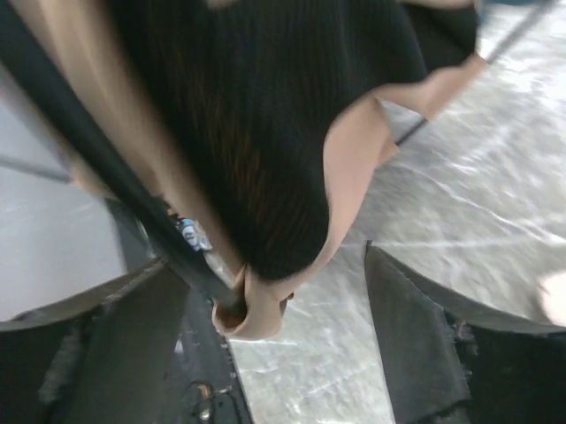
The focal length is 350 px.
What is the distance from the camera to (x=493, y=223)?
445 mm

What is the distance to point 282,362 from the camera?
0.45 metres

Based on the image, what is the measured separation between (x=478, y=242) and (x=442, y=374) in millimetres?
423

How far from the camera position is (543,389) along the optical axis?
49 millimetres

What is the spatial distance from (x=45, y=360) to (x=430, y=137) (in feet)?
1.65

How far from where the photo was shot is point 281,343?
45.5 cm

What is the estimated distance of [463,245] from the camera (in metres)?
0.45

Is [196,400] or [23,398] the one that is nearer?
[23,398]

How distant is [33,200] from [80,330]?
0.65 m

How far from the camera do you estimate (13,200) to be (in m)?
0.59

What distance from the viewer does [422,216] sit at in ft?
1.52

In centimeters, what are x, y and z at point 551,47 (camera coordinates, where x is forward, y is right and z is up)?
(48.3, 36.6, 22.8)

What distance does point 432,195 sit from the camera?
1.533 ft

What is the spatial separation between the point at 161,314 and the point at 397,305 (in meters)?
0.08

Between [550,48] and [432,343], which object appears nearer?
[432,343]

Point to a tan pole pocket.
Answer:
[252, 314]

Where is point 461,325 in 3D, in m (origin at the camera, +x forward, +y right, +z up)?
(0.070, 0.035, -0.023)

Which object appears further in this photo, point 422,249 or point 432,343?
point 422,249
